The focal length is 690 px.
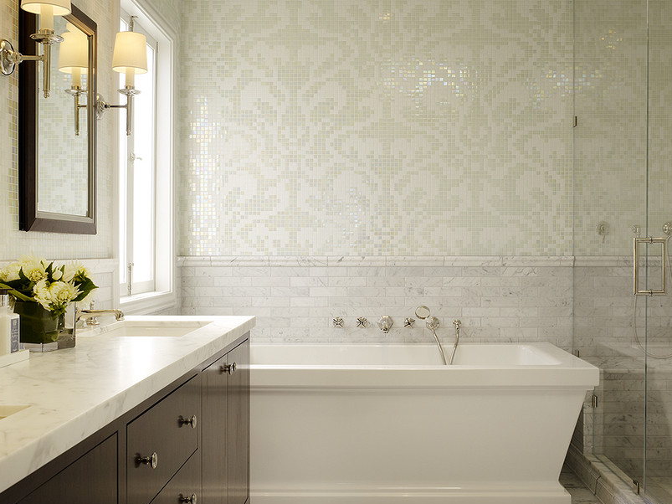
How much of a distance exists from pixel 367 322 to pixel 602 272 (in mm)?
1326

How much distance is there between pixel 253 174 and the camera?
4007mm

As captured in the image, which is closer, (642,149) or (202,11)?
(642,149)

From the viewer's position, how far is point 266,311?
4.02 m

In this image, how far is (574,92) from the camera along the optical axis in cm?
387

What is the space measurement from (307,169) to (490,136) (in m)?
1.08

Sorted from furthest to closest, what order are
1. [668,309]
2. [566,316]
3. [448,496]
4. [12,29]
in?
[566,316] > [448,496] > [668,309] > [12,29]

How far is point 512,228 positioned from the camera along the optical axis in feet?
13.0

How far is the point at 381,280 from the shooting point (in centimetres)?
399

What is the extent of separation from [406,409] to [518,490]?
2.17 ft

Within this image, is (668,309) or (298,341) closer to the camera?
(668,309)

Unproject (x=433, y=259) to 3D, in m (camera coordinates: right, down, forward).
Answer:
(0.57, 0.05, 3.95)

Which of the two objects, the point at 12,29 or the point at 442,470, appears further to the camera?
the point at 442,470

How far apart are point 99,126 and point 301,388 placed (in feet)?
4.63

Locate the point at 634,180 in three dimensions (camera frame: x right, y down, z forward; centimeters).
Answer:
(132, -32, 300)

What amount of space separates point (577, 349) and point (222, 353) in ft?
7.62

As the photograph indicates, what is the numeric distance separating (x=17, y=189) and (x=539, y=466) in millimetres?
2486

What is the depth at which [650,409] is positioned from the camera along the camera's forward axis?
2.81 metres

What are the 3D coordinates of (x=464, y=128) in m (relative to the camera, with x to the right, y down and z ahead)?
(0.74, -0.72, 3.96)

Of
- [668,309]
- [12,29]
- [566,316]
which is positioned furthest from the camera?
[566,316]

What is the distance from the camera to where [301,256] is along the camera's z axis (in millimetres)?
4003

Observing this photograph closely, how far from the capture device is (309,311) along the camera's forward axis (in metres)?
4.01

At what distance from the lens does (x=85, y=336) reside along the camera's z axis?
218cm
